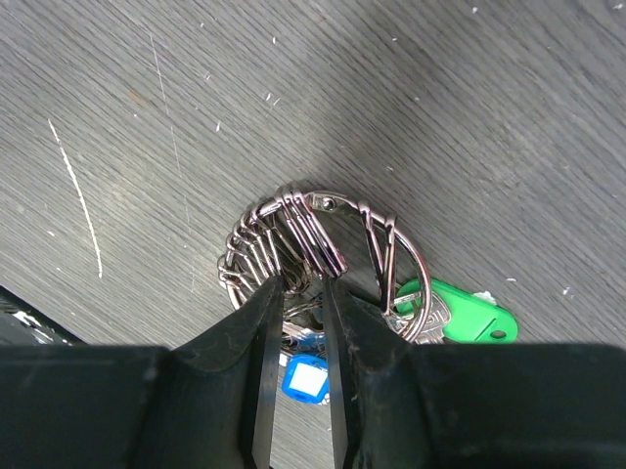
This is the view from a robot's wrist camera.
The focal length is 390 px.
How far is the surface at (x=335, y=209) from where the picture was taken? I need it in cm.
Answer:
I'd say 13.9 cm.
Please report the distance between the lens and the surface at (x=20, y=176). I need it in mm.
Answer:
Close to 172 mm.
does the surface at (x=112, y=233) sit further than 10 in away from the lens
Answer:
Nope.
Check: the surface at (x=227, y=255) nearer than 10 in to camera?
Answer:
Yep.
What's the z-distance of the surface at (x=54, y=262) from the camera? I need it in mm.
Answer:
Close to 198 mm.
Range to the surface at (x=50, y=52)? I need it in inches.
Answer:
Depth: 5.4 in.
